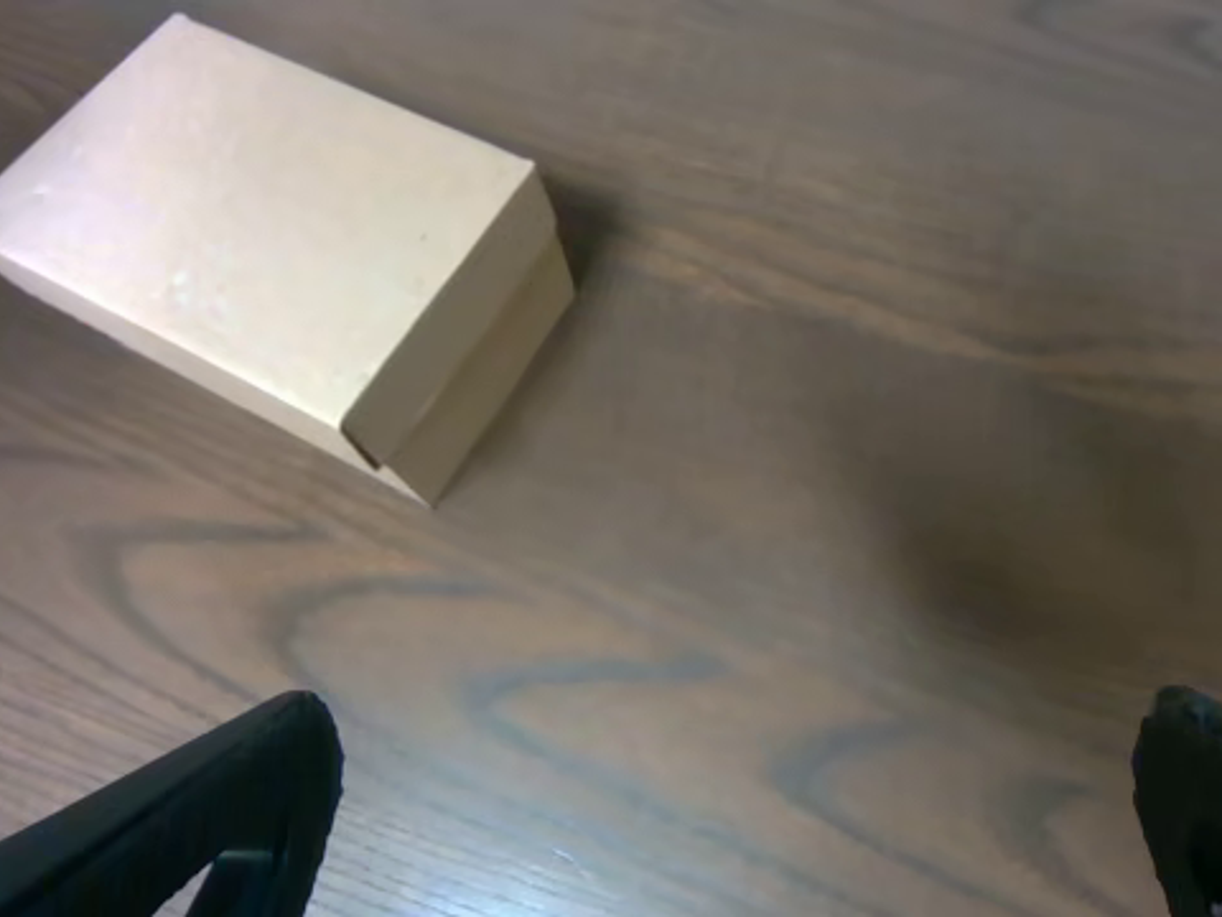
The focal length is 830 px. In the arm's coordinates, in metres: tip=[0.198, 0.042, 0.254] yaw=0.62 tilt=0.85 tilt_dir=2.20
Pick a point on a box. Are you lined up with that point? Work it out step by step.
Box: at (296, 240)
Going straight down, the gripper lands at: (737, 804)
Gap right in the image ≈ -0.172 m
Gap up in the image ≈ 0.196 m
Image right, in the arm's axes = (cos(yaw), sin(yaw)) = (cos(0.62), sin(0.62)) = (0.814, 0.581)
Image up, in the arm's axes = (-sin(yaw), cos(yaw)) = (-0.581, 0.814)
Move = gap right * image right + gap up * image up = -0.172 * (0.814, 0.581) + 0.196 * (-0.581, 0.814) = (-0.254, 0.060) m
New position = tip + move = (0.198, 0.042) + (-0.254, 0.060) = (-0.056, 0.102) m
Distance to move = sqrt((-0.254)^2 + 0.060^2) = 0.261 m
Lined up (within 0.02 m)? 0.261 >= 0.02, so no
